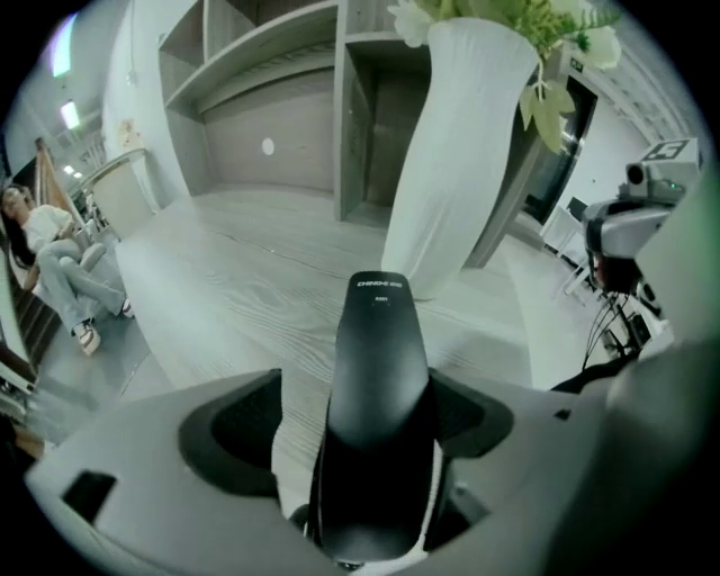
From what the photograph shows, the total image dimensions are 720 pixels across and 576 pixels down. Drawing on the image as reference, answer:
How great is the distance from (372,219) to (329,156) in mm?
203

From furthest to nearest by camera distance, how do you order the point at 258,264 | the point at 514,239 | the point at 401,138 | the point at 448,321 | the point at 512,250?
the point at 514,239 > the point at 512,250 > the point at 401,138 > the point at 258,264 > the point at 448,321

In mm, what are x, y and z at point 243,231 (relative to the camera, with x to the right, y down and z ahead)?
(-208, -102, 263)

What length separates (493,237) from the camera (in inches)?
8.07

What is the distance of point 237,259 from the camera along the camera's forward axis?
0.215 meters

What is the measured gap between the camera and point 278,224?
0.278 metres

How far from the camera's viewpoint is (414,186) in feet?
0.381

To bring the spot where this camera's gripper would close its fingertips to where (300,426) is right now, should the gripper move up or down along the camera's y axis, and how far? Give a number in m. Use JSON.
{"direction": "down", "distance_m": 0.052}

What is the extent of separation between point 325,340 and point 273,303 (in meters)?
0.073

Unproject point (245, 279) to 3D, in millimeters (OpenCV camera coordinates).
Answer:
(-143, -10, 191)

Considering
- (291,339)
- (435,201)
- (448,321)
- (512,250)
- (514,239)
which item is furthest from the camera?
(514,239)

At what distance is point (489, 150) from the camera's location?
7.8 centimetres

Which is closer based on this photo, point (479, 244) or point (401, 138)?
point (479, 244)

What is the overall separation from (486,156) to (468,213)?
43 mm

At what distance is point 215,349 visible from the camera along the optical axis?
0.132m

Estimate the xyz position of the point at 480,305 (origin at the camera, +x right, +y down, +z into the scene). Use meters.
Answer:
(0.158, 0.023, 0.192)

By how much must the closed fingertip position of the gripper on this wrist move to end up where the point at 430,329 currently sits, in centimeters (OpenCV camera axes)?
(6.7, -1.0, 5.8)

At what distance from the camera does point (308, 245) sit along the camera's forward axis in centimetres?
24.1

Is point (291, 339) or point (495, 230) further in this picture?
point (495, 230)

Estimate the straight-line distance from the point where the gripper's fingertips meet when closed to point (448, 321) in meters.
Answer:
0.113

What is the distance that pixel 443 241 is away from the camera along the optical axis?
13.1cm

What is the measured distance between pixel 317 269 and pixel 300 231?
0.100 m

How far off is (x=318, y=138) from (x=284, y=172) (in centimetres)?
14.4

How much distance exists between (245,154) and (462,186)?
1.970 ft

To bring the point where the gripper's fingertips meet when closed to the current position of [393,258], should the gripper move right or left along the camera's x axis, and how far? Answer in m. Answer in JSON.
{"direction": "right", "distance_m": 0.027}

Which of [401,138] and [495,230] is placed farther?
[401,138]

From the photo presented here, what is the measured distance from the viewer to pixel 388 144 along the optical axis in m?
0.273
